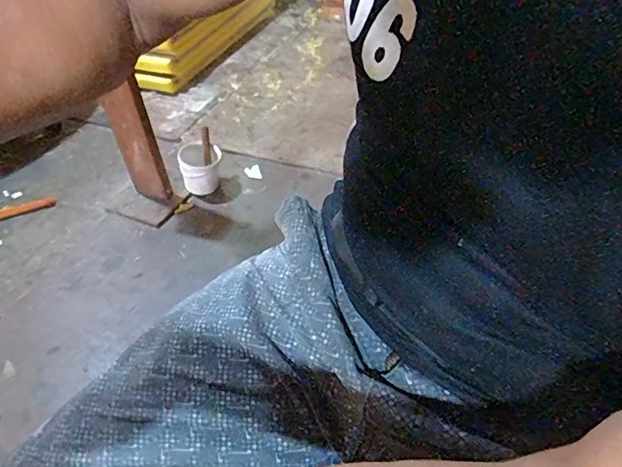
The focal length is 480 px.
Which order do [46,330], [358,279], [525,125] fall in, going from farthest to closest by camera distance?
[46,330]
[358,279]
[525,125]

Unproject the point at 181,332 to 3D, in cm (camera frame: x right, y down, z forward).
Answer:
(-11.7, 8.9, 43.5)

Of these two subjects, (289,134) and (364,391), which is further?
(289,134)

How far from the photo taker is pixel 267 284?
0.447 meters

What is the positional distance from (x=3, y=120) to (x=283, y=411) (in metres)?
0.294

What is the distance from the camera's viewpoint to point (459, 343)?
318 millimetres

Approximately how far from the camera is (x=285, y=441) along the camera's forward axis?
40.6cm

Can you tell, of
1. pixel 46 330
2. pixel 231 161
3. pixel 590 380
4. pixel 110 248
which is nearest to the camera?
pixel 590 380

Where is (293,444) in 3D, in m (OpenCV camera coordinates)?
(-0.014, 0.177, 0.406)

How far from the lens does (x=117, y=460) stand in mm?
399

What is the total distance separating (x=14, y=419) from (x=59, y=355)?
0.470ft

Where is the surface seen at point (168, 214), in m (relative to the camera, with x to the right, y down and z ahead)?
(-0.390, -0.052, 1.322)

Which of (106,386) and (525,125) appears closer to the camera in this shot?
(525,125)

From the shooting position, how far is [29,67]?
264 millimetres

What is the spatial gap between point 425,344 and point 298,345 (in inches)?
4.88

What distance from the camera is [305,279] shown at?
40.1 cm

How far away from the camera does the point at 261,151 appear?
1.500m

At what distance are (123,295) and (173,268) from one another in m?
0.132

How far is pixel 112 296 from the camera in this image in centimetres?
113.8

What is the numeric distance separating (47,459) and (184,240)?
882 mm

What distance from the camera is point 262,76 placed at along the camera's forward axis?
1790mm

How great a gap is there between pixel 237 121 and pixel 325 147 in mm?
341

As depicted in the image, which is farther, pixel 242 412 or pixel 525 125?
pixel 242 412
